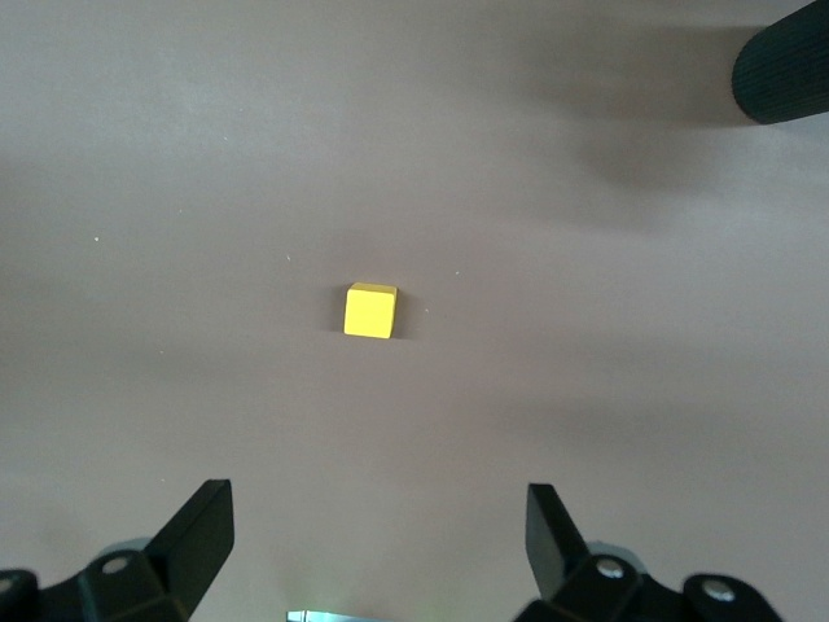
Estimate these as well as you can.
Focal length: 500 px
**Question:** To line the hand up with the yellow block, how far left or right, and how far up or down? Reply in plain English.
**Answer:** Getting the TCP in line with the yellow block takes 0.036 metres left and 0.027 metres up.

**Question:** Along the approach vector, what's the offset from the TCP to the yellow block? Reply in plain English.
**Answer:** The yellow block lies ahead of the gripper tips, along the gripper axis, by 0.371 metres.

